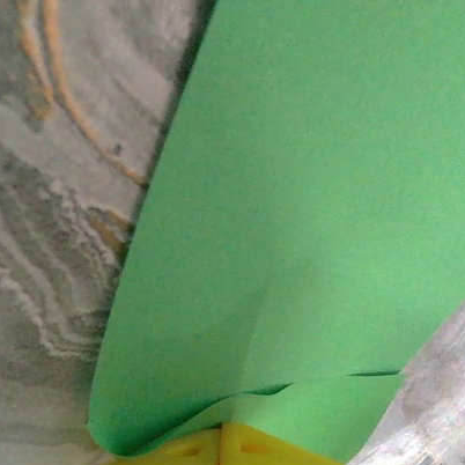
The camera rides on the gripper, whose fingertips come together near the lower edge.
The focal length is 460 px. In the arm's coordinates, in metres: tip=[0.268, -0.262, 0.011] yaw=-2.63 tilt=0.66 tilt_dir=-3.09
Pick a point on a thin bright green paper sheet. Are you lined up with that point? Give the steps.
Thin bright green paper sheet: pixel (364, 150)
Spot straight below the gripper: (210, 445)
Error right in the image ~ 0.025 m
Error up in the image ~ 0.059 m
Image right, in the arm's axes = (cos(yaw), sin(yaw)) = (cos(-2.63), sin(-2.63)) = (-0.872, -0.490)
Image up, in the arm's axes = (-sin(yaw), cos(yaw)) = (0.490, -0.872)
Move = error right * image right + error up * image up = 0.025 * (-0.872, -0.490) + 0.059 * (0.490, -0.872) = (0.007, -0.064) m
Target = tip + move = (0.268, -0.262) + (0.007, -0.064) = (0.275, -0.326) m
Length of the move = sqrt(0.007**2 + (-0.064)**2) = 0.064 m
Lined up (within 0.02 m)? 0.064 >= 0.02, so no
